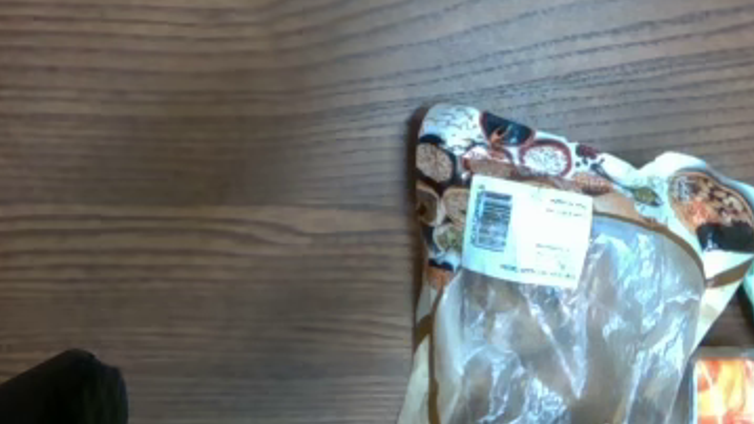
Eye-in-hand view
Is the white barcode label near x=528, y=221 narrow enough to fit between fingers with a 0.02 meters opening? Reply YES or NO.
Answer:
NO.
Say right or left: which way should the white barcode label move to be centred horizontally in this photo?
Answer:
Left.
